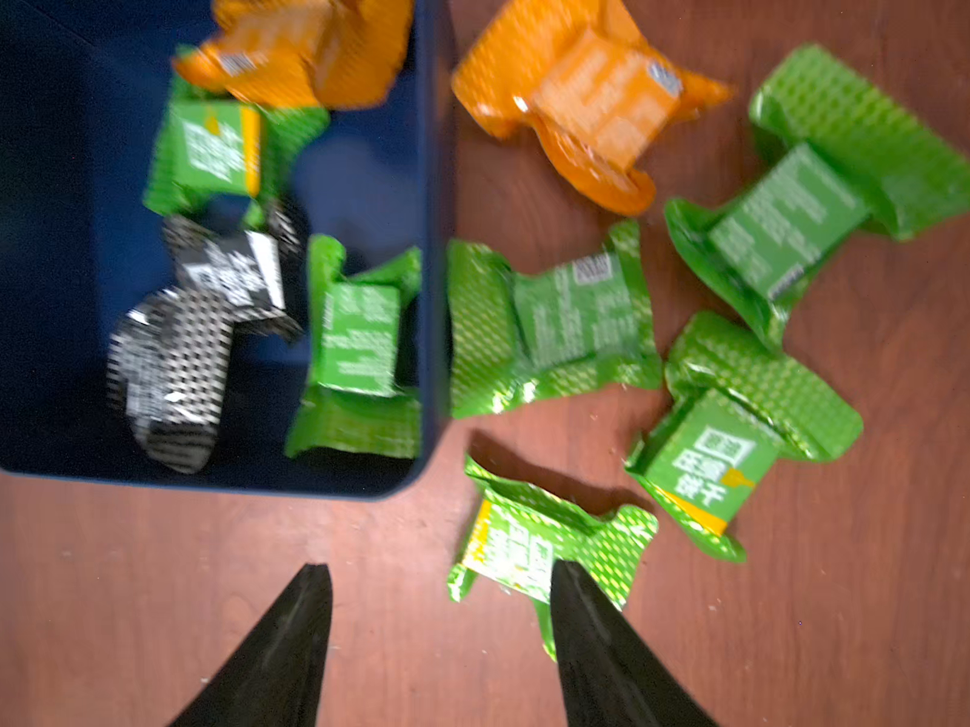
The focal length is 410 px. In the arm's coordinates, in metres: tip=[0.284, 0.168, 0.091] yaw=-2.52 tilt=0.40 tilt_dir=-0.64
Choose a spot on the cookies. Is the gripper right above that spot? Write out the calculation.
Cookies: pixel (573, 321)
Going straight down, the gripper lands at: (473, 475)
Gap right in the picture: about 0.038 m
Gap up in the picture: about 0.059 m
Picture right, in the arm's axes = (cos(yaw), sin(yaw)) = (cos(-2.52), sin(-2.52)) = (-0.813, -0.582)
Picture up, in the arm's axes = (-sin(yaw), cos(yaw)) = (0.582, -0.813)
Move = gap right * picture right + gap up * picture up = 0.038 * (-0.813, -0.582) + 0.059 * (0.582, -0.813) = (0.003, -0.070) m
New position = tip + move = (0.284, 0.168) + (0.003, -0.070) = (0.287, 0.098) m
Length of the move = sqrt(0.003^2 + (-0.070)^2) = 0.070 m
Lined up (within 0.02 m)? 0.070 >= 0.02, so no
